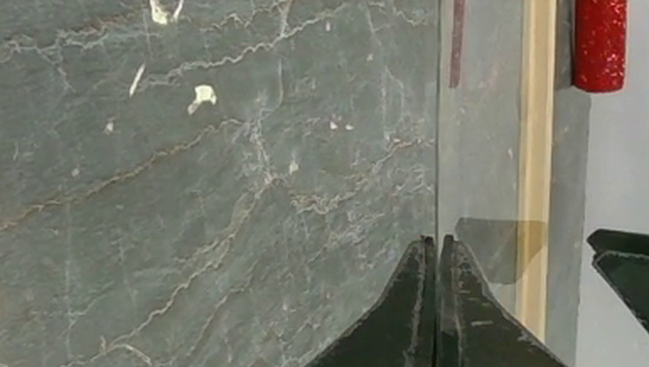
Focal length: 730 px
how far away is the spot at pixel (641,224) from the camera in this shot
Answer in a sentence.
It's 651 mm away.
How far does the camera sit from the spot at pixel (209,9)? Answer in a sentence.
I'd say 193 mm.
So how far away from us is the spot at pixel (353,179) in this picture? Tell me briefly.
Around 264 mm.
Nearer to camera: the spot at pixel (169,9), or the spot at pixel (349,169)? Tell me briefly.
Should be the spot at pixel (169,9).
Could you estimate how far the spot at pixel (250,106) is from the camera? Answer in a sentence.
I'd say 211 mm.
